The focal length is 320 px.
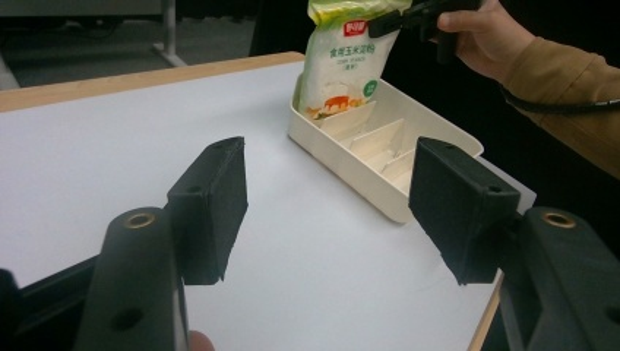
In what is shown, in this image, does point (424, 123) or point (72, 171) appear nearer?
point (72, 171)

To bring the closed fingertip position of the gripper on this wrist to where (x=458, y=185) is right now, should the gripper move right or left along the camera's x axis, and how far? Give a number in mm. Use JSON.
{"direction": "right", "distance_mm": 28}

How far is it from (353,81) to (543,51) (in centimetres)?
22.8

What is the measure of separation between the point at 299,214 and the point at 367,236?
0.083m

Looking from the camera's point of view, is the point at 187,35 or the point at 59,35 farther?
the point at 187,35

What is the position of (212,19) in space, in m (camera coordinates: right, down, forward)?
(-0.749, -1.213, 2.463)

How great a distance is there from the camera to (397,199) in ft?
1.168

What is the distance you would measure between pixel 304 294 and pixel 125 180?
0.710 feet

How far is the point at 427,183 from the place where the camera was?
9.7 cm

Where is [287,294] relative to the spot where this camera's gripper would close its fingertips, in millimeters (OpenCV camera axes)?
(-30, 101, 170)

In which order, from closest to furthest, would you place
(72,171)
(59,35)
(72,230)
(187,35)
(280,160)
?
(72,230), (72,171), (280,160), (59,35), (187,35)

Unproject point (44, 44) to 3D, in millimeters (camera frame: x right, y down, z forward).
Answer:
(-1352, -667, 1609)

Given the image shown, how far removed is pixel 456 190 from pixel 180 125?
0.400 metres

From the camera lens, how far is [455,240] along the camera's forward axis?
0.276 feet

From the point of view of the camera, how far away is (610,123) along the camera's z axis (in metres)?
0.352

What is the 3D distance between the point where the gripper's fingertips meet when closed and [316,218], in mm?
251

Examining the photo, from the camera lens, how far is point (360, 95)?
45.5cm

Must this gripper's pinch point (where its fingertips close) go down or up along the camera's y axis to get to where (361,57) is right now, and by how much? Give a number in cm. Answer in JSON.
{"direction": "up", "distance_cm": 15.9}

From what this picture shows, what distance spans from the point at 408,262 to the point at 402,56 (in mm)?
828

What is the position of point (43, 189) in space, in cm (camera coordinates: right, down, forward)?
(-24.7, 1.4, 29.2)

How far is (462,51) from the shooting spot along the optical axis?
1.421ft

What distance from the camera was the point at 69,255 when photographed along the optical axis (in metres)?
0.255

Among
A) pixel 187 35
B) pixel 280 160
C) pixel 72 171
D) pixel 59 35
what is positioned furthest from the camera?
pixel 187 35

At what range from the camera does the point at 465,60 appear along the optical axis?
1.443 ft

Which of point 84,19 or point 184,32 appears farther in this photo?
point 184,32

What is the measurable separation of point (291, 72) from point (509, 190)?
0.602 meters

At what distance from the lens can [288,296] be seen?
28.2cm
